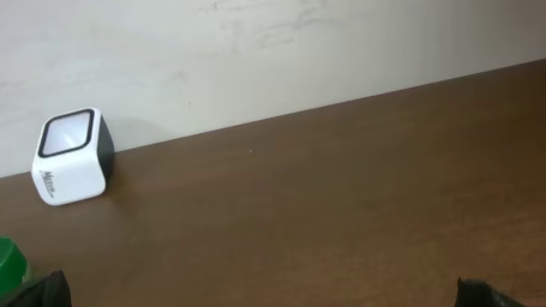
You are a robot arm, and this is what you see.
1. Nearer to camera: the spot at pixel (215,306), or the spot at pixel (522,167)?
the spot at pixel (215,306)
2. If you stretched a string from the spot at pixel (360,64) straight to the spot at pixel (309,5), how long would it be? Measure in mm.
123 mm
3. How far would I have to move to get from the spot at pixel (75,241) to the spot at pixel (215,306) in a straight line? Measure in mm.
218 mm
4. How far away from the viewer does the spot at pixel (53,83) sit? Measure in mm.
576 mm
